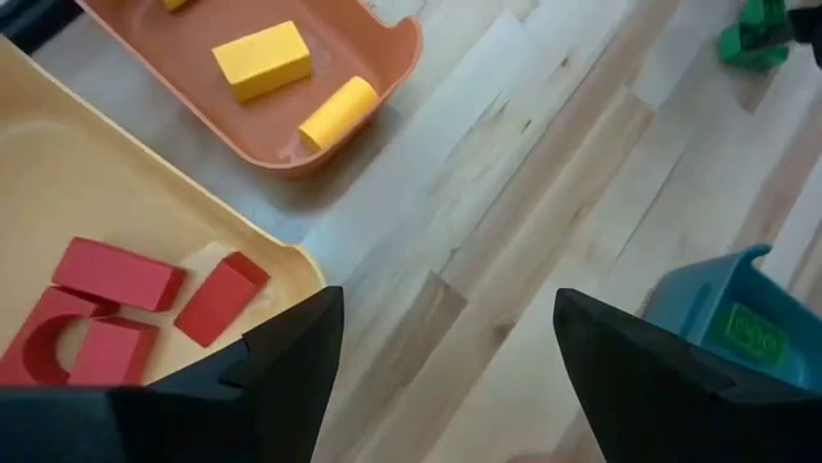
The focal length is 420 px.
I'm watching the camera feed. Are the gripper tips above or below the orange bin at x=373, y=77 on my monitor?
The gripper tips appear below the orange bin at x=373, y=77 in the camera image.
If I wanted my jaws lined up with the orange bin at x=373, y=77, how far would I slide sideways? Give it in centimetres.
I'd say 4.4 centimetres to the left.
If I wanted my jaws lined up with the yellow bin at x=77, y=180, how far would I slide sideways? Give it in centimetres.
I'd say 24.0 centimetres to the left.
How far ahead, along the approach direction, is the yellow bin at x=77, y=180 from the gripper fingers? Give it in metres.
The yellow bin at x=77, y=180: 0.179 metres.
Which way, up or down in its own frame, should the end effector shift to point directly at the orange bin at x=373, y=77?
Move the gripper up.
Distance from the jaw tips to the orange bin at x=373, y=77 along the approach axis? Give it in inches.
10.1 inches from the fingertips.
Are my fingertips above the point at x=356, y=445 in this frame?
Yes.
